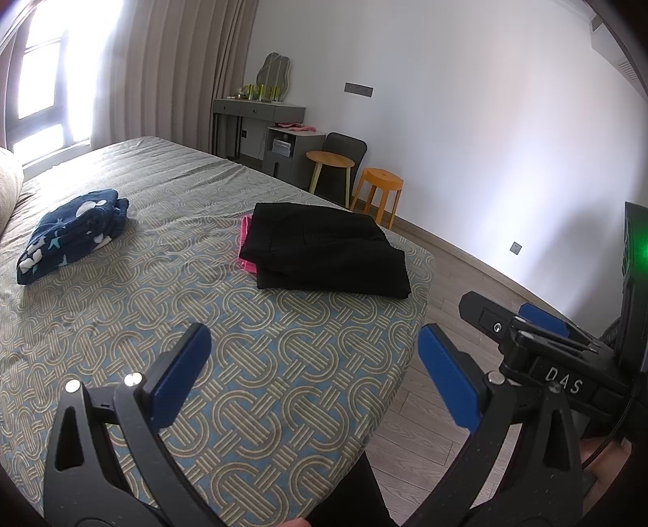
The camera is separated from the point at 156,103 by 1584 mm.
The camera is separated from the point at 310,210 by 549 mm.
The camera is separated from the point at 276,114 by 1836 mm.
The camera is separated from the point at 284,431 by 247 mm.
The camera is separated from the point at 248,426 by 244 mm.
